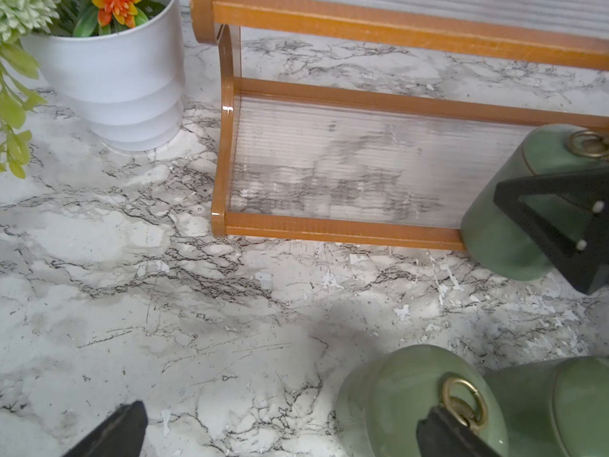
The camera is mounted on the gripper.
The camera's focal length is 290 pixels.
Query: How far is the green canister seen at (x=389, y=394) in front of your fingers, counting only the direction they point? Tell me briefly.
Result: Close to 43 millimeters.
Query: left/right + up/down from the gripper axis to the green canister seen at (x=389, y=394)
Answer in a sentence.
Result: Move 58 millimeters right and 44 millimeters down.
